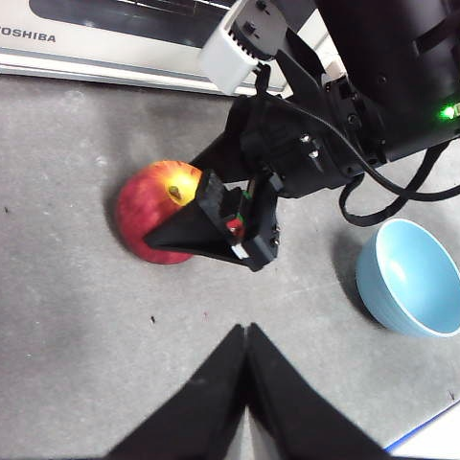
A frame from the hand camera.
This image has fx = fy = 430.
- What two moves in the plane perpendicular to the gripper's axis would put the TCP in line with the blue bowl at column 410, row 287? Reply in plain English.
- Move the gripper 0.178 m to the right and 0.155 m down.
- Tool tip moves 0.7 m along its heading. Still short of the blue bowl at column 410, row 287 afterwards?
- Nope.
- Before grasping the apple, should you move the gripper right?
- Nope.
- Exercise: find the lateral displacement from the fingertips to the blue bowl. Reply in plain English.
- Approximately 0.178 m to the right.
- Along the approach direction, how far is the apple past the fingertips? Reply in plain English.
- Around 0.188 m to go.
